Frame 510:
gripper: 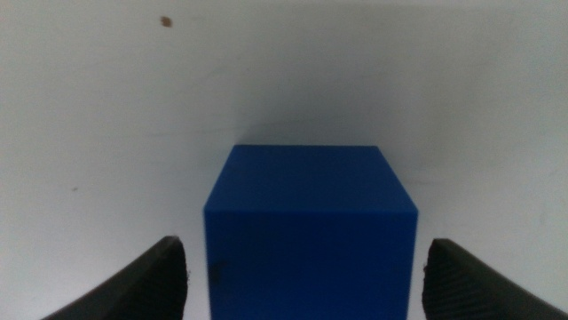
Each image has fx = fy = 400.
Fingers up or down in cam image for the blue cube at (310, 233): Up.
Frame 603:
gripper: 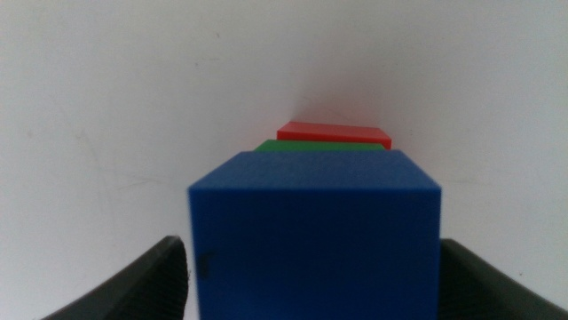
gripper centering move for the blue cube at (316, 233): 0.1 in to the right, 0.7 in up.
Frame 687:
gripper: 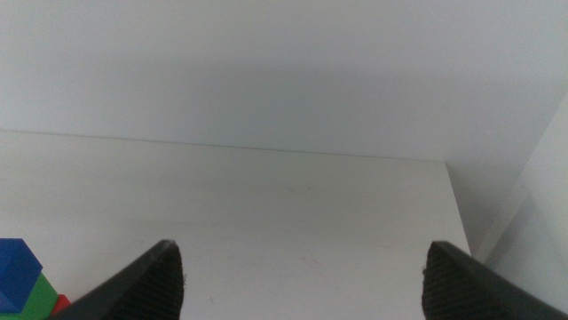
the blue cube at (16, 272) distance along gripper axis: 8.8 in.
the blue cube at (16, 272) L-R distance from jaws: 10.4 in to the left.
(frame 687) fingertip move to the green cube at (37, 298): 10.4 in to the left, 8.3 in down, 9.6 in forward.
